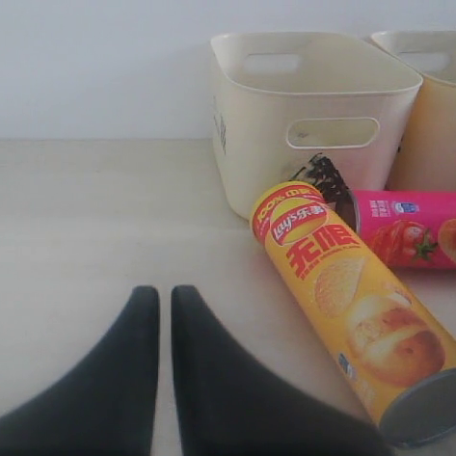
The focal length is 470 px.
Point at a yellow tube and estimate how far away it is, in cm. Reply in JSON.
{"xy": [352, 308], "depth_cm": 31.1}
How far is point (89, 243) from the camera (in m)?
0.48
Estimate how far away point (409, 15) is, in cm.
59.9
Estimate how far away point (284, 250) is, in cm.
38.6
